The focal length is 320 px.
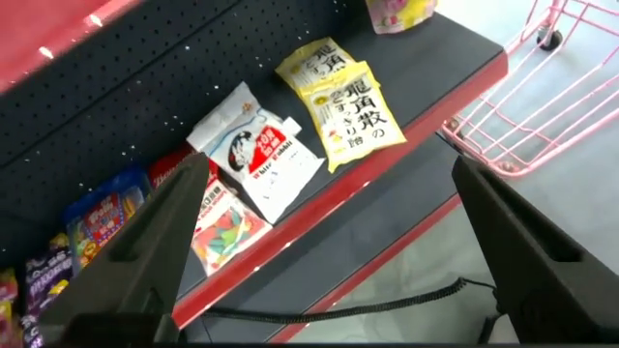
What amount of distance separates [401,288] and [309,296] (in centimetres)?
27.3

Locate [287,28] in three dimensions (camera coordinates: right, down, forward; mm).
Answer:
(-44, -299, 621)

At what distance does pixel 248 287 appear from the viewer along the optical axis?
887 mm

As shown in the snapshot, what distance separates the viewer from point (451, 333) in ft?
2.756

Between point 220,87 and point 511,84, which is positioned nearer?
point 220,87

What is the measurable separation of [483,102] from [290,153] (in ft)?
2.778

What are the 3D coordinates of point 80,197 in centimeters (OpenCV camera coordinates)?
(-43.7, 3.2, 60.3)

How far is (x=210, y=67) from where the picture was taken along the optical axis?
588 millimetres

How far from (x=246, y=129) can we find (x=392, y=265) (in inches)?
24.55

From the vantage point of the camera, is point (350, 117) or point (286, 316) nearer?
point (350, 117)

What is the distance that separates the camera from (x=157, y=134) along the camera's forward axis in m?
0.614

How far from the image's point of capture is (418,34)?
2.056 feet

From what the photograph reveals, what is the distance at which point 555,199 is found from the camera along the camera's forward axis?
90.9 centimetres

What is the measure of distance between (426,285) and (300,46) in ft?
2.352

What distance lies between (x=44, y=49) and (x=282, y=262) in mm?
792

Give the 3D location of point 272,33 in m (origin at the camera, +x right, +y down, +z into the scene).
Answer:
(-0.073, -0.285, 0.611)

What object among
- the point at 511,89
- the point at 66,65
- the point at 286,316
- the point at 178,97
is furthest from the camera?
the point at 511,89

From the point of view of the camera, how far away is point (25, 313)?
21.82 inches

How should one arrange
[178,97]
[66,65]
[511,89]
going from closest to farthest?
[66,65] < [178,97] < [511,89]

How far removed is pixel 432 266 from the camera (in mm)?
917

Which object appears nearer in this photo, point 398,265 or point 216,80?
point 216,80

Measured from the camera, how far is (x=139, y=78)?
530mm

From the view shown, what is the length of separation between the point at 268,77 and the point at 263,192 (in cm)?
27.6
